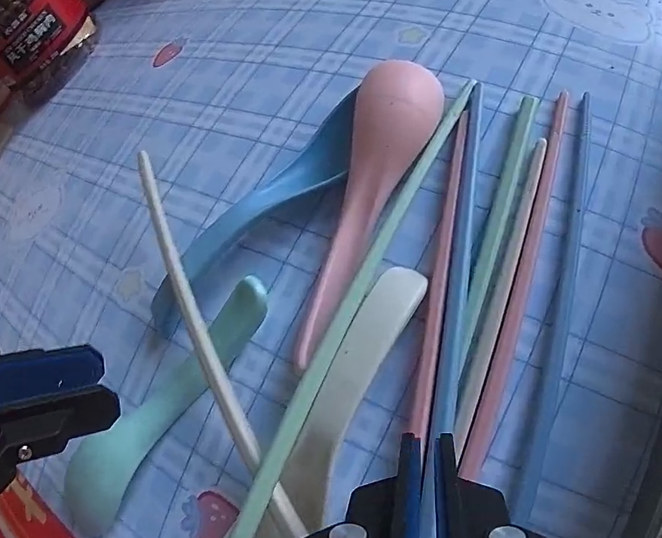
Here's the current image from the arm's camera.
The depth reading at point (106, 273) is 0.23 m.
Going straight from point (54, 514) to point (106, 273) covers 0.13 m.
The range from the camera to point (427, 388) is 0.15 m.
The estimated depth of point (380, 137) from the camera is 0.18 m.
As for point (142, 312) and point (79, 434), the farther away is point (142, 312).
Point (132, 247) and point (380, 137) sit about 0.14 m from each other.
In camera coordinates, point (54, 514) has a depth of 0.19 m.
